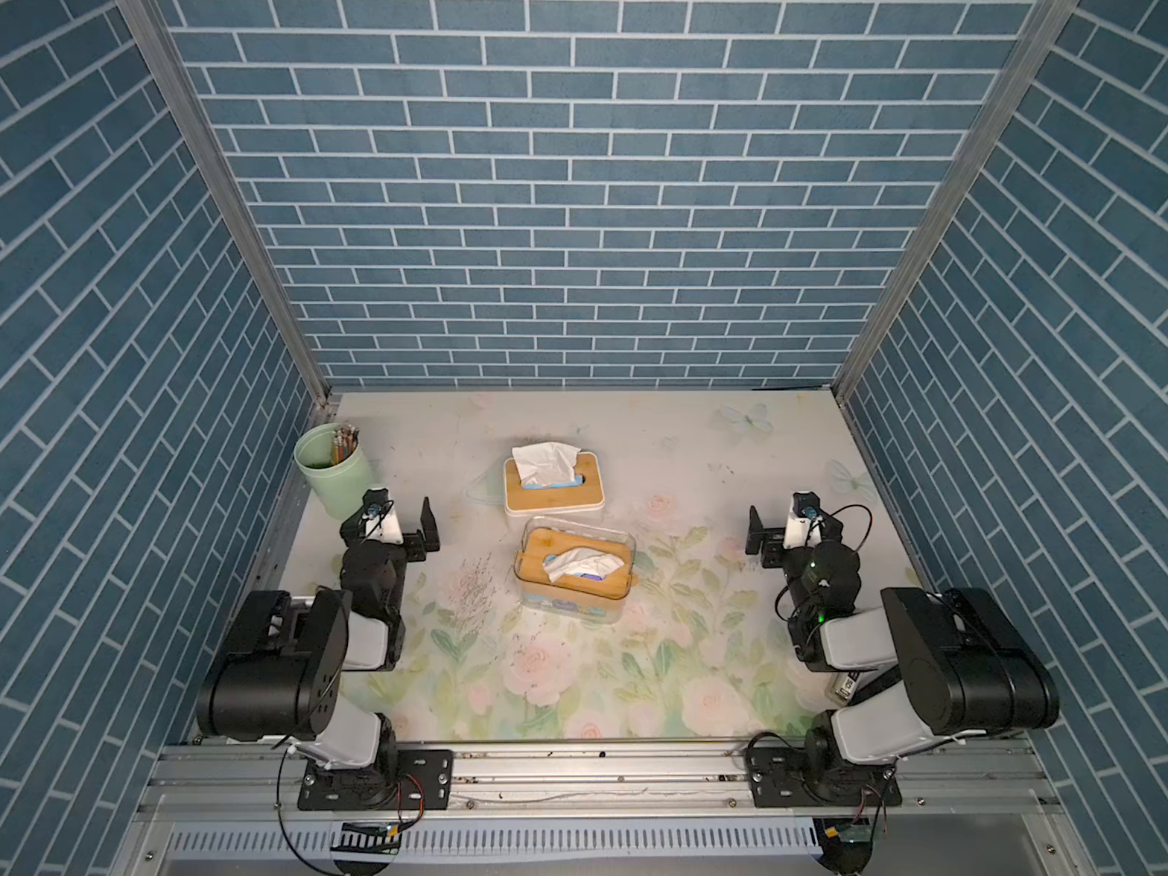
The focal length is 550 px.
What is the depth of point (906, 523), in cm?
106.6
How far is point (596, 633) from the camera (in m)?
0.886
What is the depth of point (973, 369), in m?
0.878
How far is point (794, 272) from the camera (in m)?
1.043
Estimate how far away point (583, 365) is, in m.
1.217
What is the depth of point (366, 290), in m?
1.070
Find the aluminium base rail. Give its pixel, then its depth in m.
(702, 778), 0.768 m
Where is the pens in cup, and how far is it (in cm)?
(343, 440), 90.6 cm
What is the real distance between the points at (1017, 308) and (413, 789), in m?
1.085
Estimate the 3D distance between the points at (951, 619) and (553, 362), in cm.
85.8
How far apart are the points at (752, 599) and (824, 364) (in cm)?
59.4
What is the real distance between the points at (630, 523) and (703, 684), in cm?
29.8
